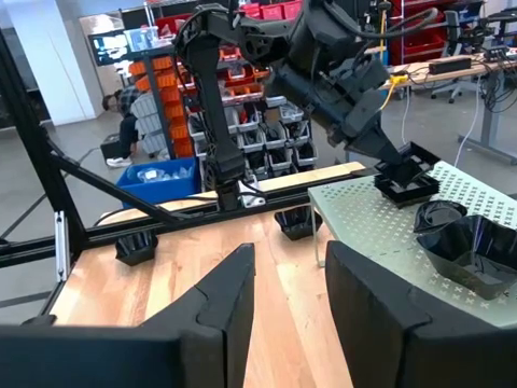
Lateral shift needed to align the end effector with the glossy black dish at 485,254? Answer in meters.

right by 0.23 m

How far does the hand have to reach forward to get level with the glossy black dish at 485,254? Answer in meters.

0.21 m

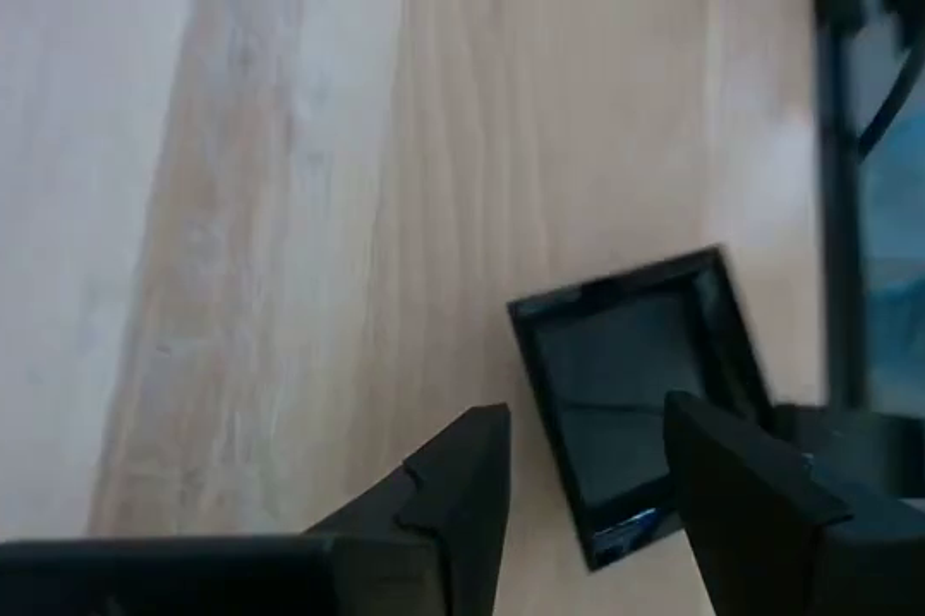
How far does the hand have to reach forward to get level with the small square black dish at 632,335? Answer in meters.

0.04 m

